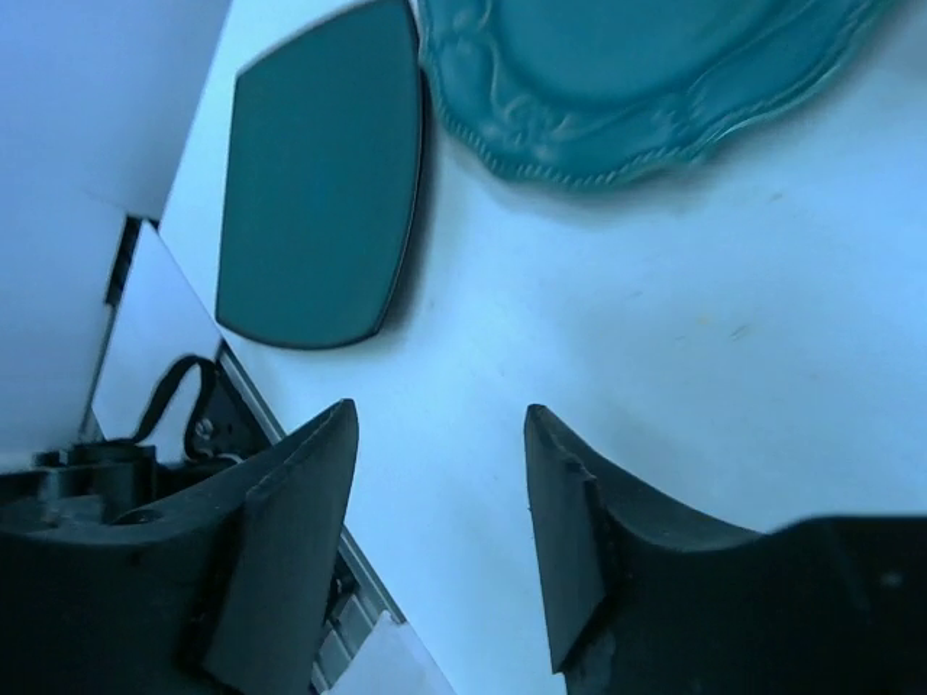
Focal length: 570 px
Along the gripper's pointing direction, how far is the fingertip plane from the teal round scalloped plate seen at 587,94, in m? 0.134
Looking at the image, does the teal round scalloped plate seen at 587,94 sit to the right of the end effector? yes
